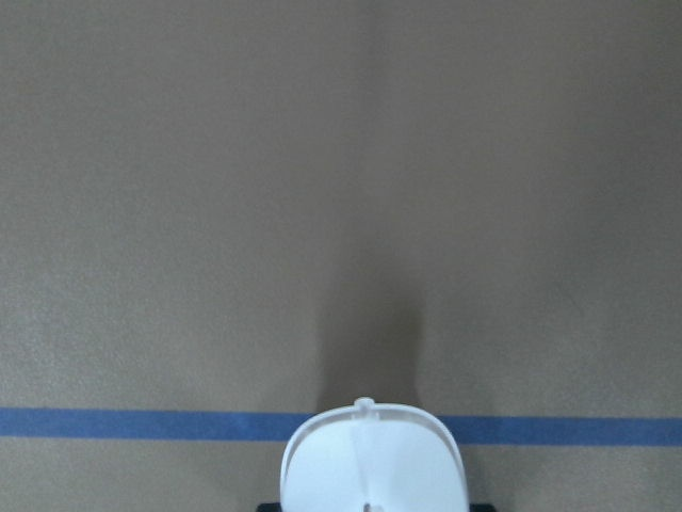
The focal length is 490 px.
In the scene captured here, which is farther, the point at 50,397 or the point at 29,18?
the point at 50,397

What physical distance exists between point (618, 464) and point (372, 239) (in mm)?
113

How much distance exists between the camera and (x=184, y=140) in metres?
0.143

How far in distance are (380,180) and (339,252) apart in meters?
0.025

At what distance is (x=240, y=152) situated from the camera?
0.142m

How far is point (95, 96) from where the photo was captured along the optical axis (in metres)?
0.141

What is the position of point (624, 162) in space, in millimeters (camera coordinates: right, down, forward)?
(84, -28, 145)

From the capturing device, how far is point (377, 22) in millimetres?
135

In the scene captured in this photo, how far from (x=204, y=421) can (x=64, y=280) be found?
6.2cm

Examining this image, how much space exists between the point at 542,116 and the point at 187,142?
0.103 meters

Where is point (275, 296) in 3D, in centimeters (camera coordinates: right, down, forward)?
(-2.0, 1.2, 15.2)

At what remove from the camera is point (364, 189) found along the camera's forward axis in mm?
144

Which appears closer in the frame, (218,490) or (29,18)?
(29,18)

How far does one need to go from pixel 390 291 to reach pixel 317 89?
0.207 feet

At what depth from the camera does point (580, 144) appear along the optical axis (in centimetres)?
14.4

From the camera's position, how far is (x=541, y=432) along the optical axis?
0.163 meters

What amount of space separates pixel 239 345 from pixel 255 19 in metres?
0.095

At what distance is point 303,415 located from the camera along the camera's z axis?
16.0 cm

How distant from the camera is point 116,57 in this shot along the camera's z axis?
0.139 meters

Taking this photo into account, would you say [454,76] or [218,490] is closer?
[454,76]

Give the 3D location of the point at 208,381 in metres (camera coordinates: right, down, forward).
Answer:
(-0.042, 0.039, 0.158)
